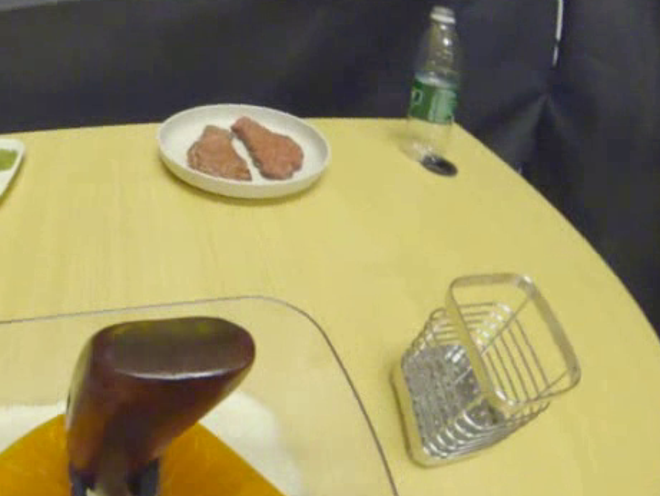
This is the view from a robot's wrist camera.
Input: Give me the range from the camera to the spot at pixel 116,285. Use metres.
Output: 0.331 meters
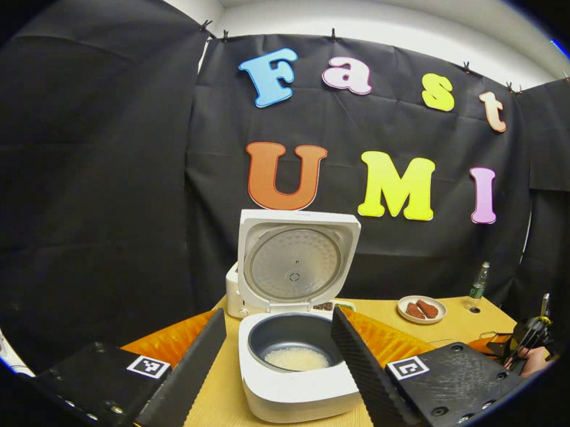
Input: Give me the range from the camera to the small plate at 421,309. Use metres.
Output: 0.633 meters
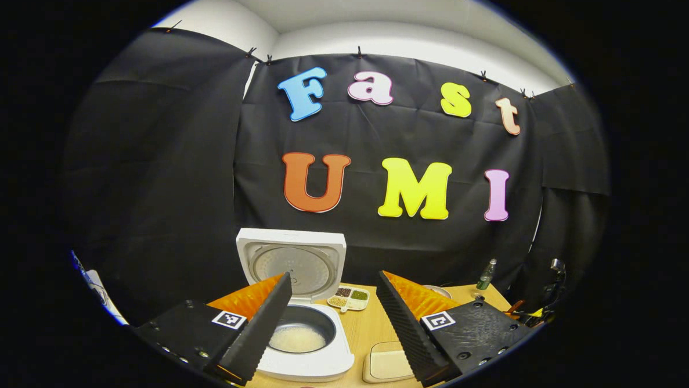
Input: Give me the range from the camera to the spot at pixel 294,278. Use metres.
Output: 0.375 meters
